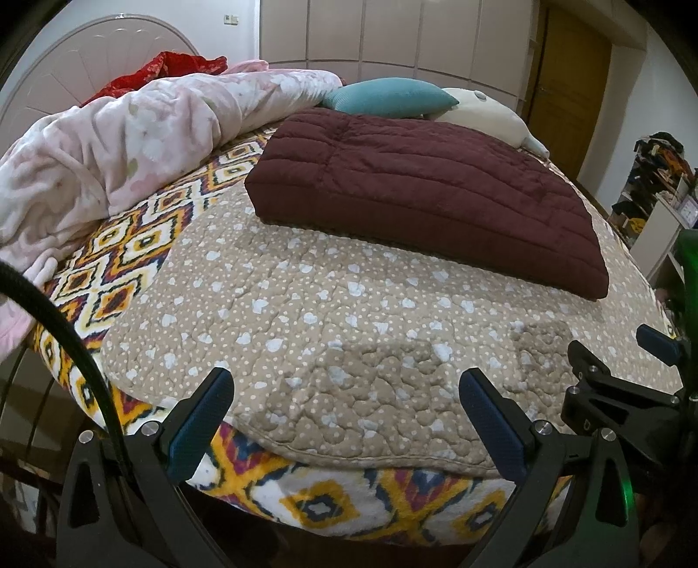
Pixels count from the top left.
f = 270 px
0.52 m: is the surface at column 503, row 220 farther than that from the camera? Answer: No
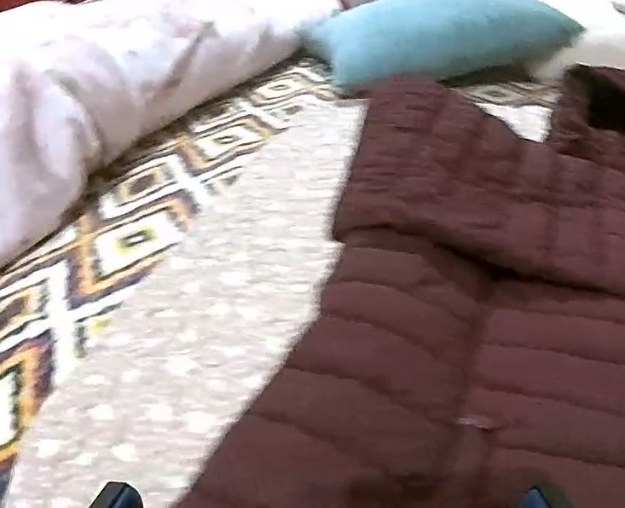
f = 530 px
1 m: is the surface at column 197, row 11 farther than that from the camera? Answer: No
